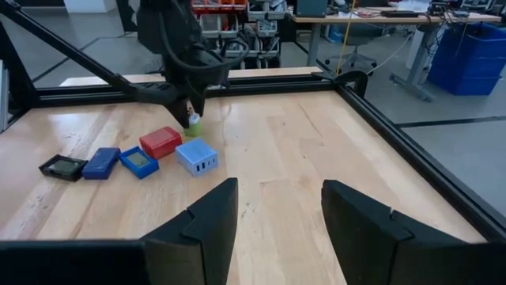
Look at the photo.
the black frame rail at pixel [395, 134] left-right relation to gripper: right
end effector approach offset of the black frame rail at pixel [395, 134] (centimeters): 35.0
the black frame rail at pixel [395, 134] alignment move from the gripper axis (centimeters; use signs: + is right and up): (24.8, -9.1)
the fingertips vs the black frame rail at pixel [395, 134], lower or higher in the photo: lower
